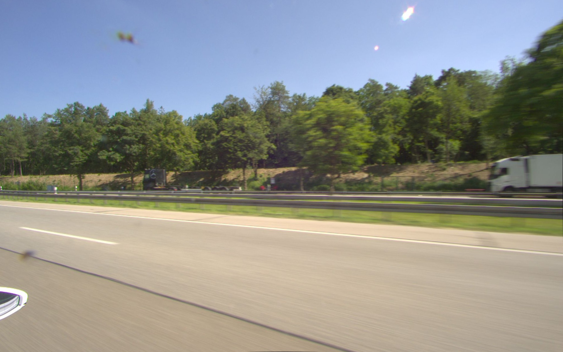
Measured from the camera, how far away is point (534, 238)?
7.84 meters

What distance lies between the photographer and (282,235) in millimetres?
8261

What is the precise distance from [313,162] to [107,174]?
59.8 metres

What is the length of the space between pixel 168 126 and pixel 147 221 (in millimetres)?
40360

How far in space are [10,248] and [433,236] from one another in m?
10.7

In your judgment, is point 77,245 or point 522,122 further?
point 522,122

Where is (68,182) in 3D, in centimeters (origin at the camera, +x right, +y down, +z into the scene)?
(-4714, 24, 6366)

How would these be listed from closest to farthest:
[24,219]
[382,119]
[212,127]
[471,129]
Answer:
1. [24,219]
2. [382,119]
3. [212,127]
4. [471,129]

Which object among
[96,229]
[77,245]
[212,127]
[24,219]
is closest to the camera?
[77,245]

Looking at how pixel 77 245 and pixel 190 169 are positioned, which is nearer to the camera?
pixel 77 245

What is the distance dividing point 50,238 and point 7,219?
255 inches

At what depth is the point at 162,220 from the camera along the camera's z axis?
38.5ft

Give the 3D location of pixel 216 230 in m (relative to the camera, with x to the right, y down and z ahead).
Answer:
(-2.11, 1.51, 9.26)

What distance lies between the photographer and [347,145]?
24825 millimetres

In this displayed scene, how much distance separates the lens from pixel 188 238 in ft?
25.8

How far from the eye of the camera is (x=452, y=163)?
47319 millimetres

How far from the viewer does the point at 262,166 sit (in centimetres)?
7020

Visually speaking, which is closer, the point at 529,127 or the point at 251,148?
the point at 529,127

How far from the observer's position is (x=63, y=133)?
50821mm

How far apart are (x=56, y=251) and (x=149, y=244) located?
1.90 metres

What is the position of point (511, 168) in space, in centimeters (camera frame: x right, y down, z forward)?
(2240, -124, 2803)

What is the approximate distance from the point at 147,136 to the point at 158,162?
310 inches

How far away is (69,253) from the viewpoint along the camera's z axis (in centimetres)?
621
